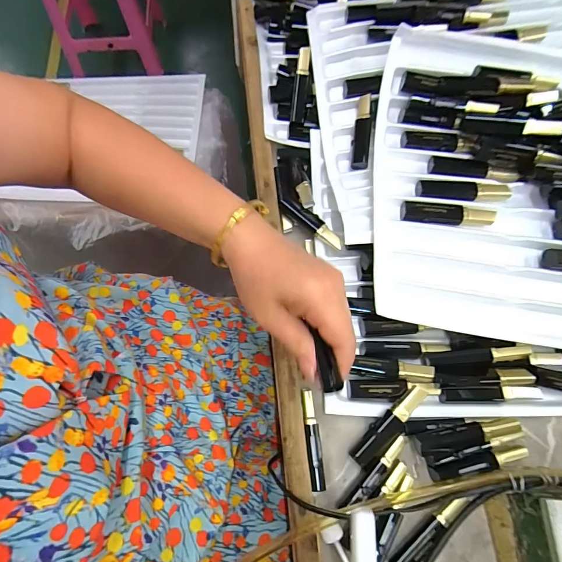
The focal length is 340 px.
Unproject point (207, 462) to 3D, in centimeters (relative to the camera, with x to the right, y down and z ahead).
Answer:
(-7.5, 18.4, 32.7)

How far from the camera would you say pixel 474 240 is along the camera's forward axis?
329 millimetres

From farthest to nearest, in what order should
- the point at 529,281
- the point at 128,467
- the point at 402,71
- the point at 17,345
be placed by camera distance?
the point at 402,71 → the point at 529,281 → the point at 128,467 → the point at 17,345

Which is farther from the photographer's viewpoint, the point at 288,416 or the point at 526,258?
the point at 526,258

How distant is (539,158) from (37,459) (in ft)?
1.520

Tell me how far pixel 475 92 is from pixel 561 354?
27.0cm

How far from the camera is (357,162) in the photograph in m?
0.382

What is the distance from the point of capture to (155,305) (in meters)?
0.367

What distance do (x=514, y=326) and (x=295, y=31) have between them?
0.455 metres

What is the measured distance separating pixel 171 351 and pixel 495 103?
1.342 feet

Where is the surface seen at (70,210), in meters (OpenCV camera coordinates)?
(-0.395, -0.131, 0.619)

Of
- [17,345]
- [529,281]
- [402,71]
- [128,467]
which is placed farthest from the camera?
[402,71]

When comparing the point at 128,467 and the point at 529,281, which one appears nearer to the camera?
the point at 128,467

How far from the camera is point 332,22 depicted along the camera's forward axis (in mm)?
435

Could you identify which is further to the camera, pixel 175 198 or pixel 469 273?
pixel 469 273

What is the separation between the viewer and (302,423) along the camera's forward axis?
292 mm

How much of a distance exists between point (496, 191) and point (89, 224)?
2.007 ft

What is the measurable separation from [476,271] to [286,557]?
33.8 centimetres

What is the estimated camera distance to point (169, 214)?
26.4 cm

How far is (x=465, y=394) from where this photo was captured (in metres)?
0.321

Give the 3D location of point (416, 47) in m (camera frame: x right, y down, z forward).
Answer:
(0.138, -0.239, 0.376)

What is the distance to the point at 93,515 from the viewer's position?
7.26 inches

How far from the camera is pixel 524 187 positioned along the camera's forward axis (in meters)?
0.359
